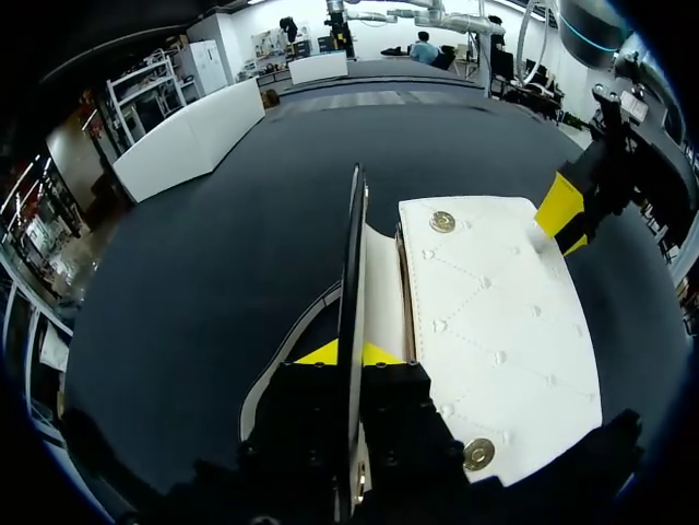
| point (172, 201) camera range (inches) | 14.6 |
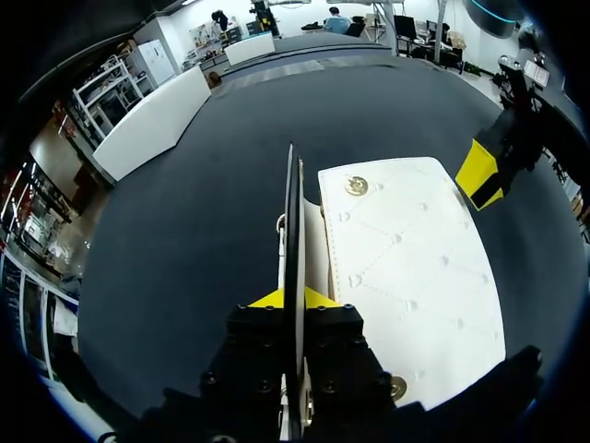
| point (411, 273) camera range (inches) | 4.6 |
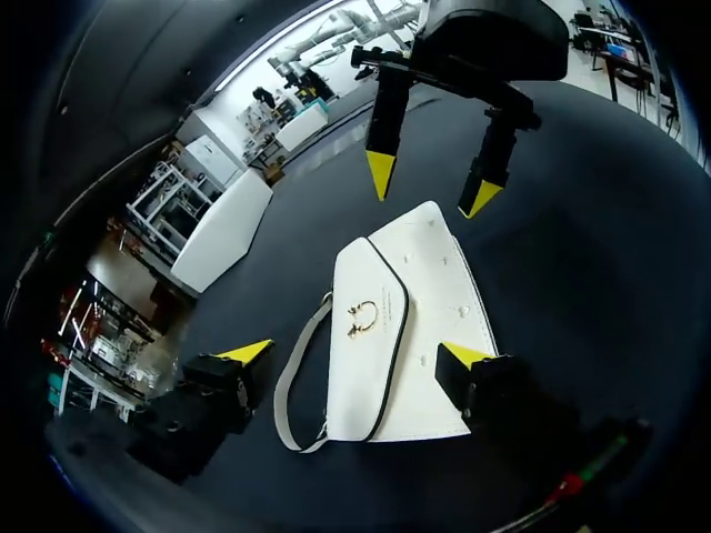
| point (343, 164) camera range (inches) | 23.9 |
